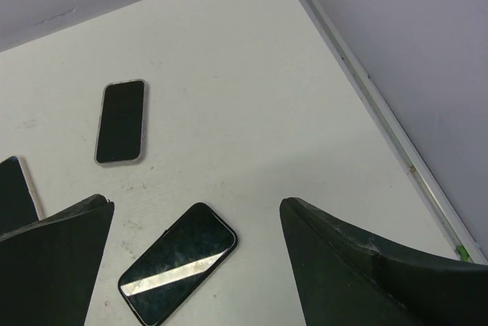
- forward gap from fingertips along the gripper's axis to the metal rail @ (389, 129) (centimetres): 20.6
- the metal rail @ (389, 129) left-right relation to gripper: right
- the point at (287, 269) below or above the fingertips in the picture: below
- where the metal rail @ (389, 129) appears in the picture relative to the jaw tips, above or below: above
